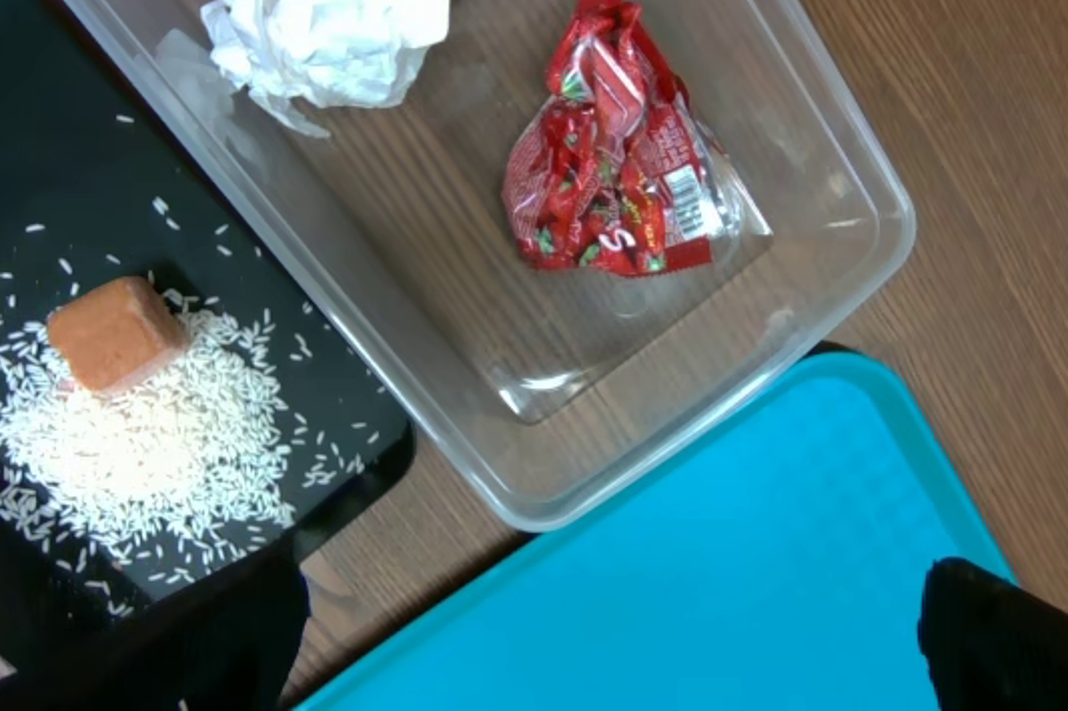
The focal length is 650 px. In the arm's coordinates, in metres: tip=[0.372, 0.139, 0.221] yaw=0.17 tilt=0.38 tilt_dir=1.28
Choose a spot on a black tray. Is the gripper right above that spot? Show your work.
Black tray: pixel (77, 169)
Spot straight below the gripper: (530, 368)
Error right in the image ≈ -0.191 m
Error up in the image ≈ 0.087 m
Image right, in the arm's axes = (cos(yaw), sin(yaw)) = (cos(0.17), sin(0.17)) = (0.986, 0.169)
Image up, in the arm's axes = (-sin(yaw), cos(yaw)) = (-0.169, 0.986)
Move = error right × image right + error up × image up = -0.191 × (0.986, 0.169) + 0.087 × (-0.169, 0.986) = (-0.203, 0.054) m
New position = tip + move = (0.372, 0.139) + (-0.203, 0.054) = (0.169, 0.193) m
Length of the move = √((-0.203)² + 0.054²) = 0.210 m
Lined up (within 0.02 m)? 0.210 ≥ 0.02, so no
